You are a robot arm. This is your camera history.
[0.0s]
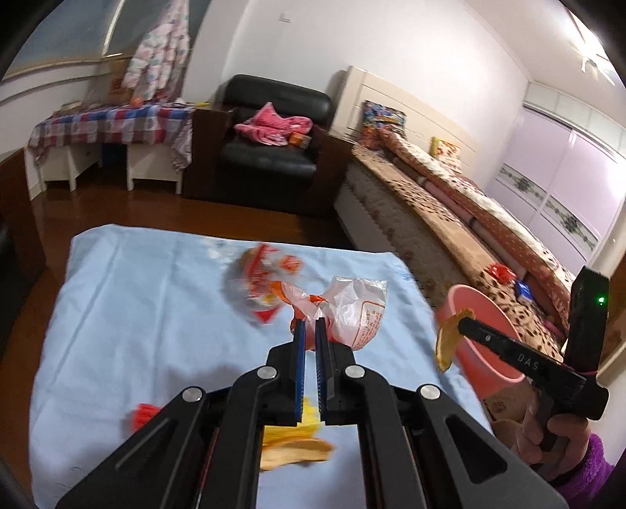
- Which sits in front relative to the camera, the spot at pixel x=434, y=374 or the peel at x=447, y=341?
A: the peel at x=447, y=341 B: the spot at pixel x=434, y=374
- A
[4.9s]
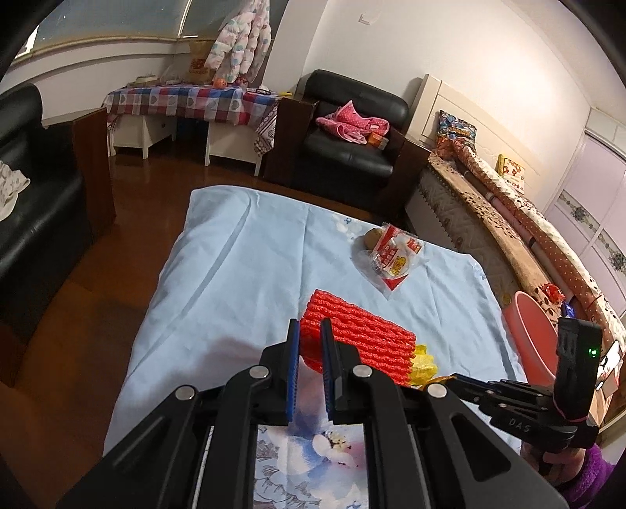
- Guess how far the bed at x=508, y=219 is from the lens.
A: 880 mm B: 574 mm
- A
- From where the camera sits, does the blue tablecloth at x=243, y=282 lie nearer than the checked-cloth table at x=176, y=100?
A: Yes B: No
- A
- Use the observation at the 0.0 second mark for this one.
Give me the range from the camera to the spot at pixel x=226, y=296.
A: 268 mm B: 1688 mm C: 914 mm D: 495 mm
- A
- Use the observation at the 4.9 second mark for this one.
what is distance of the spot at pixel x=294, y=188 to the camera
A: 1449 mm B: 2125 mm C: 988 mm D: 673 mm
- A
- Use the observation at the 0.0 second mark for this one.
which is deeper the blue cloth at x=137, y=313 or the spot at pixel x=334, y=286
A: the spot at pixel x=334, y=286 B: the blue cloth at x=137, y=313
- B
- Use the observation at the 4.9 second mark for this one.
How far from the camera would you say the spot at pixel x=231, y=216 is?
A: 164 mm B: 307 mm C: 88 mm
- B
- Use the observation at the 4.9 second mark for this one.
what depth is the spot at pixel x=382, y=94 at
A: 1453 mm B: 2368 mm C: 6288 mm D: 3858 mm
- A
